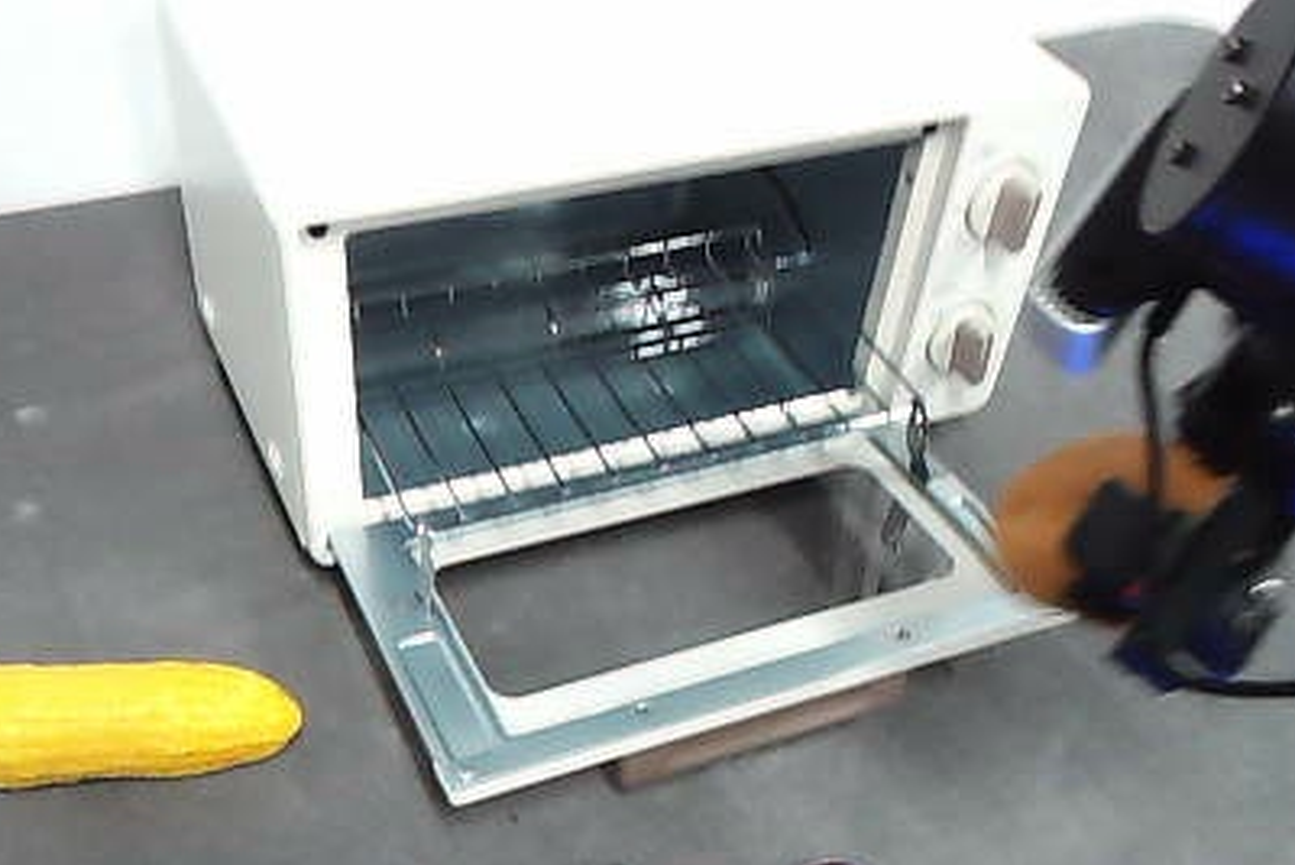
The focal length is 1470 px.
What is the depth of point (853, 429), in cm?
73.1
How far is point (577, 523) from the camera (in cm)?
67.0
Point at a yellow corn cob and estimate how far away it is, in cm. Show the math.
Position in the image: (21, 724)
Endpoints: (116, 666), (119, 776)
Apparent size = √((119 − 116)² + (776 − 666)²) = 110 px
Physical size ≈ 4.3 cm
Depth = focal length × physical size / apparent size = 1470 × 4.3 / 110 = 57.5 cm
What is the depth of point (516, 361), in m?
0.752
